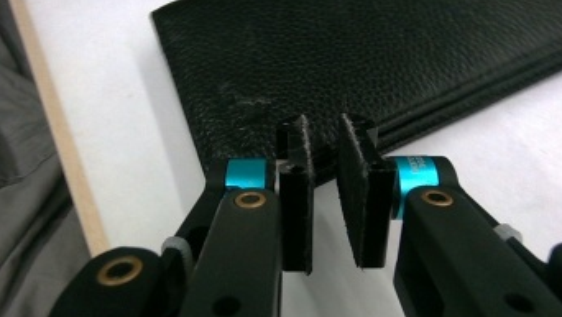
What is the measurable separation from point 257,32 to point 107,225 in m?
0.094

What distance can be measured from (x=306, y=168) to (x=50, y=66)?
15.0 centimetres

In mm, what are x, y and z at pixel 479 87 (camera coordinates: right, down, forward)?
(70, -25, 124)

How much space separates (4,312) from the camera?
0.755 ft

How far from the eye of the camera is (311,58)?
139 millimetres

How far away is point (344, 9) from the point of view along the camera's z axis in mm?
147

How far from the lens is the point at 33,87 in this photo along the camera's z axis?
31.1 centimetres

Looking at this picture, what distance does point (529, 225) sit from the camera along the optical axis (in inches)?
4.15

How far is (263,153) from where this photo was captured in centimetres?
11.4

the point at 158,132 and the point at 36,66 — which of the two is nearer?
the point at 158,132

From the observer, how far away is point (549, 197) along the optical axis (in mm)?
108

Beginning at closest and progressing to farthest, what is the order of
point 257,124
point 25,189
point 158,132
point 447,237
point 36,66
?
point 447,237 → point 257,124 → point 158,132 → point 36,66 → point 25,189

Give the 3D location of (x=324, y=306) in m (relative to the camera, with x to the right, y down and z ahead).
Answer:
(0.013, 0.044, 0.106)

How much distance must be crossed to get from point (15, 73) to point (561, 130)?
15.18 inches

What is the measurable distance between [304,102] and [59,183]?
0.227 m

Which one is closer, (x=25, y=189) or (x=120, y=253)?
(x=120, y=253)

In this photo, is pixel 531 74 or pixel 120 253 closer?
pixel 120 253

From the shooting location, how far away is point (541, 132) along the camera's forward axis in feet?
0.383

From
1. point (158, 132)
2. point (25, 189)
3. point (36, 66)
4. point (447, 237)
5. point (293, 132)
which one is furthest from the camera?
point (25, 189)

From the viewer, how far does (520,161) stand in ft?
0.374

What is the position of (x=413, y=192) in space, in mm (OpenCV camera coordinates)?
(27, 7, 73)

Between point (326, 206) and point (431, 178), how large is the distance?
0.041m

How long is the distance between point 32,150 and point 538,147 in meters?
0.337
